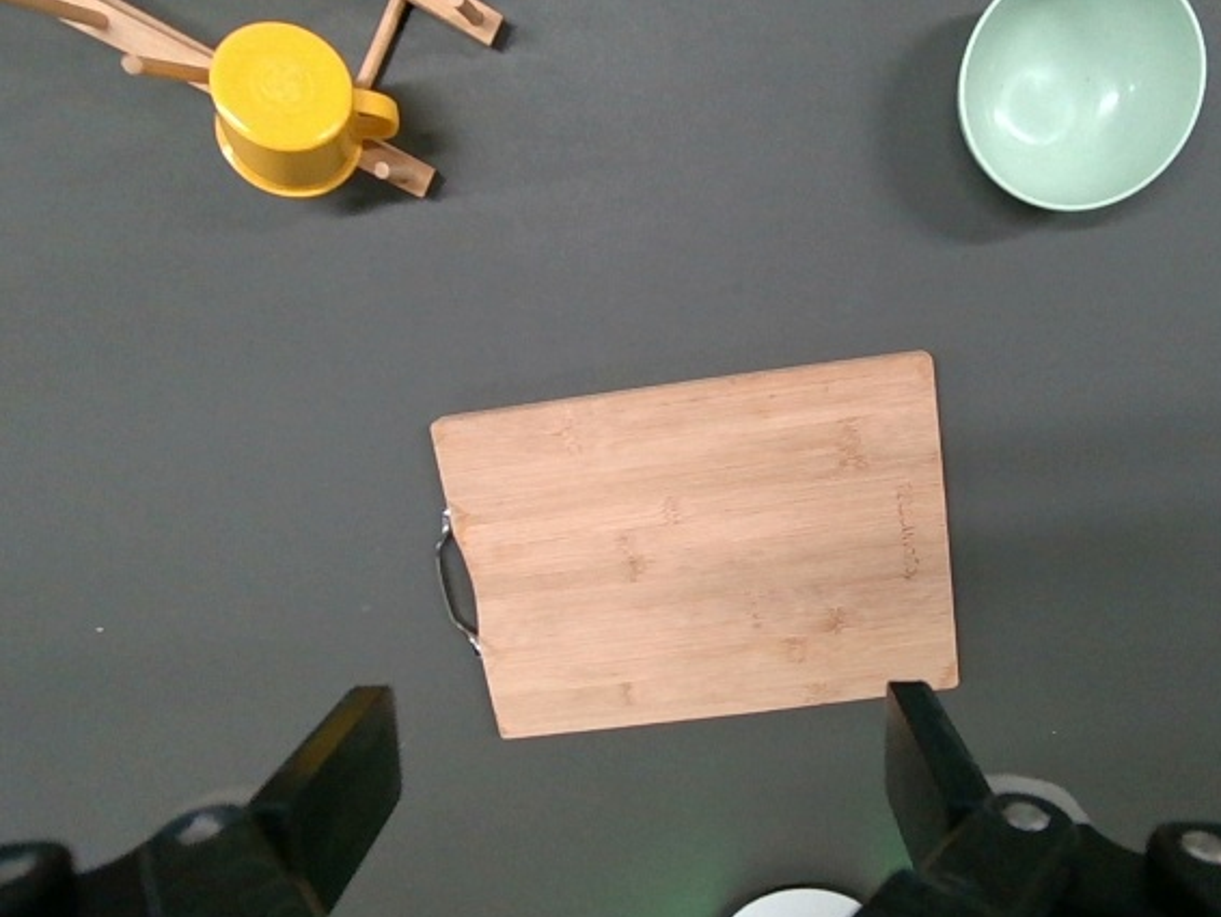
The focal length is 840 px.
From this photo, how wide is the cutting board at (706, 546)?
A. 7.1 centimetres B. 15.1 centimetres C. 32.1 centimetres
C. 32.1 centimetres
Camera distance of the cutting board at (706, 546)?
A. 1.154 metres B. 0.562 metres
B. 0.562 metres
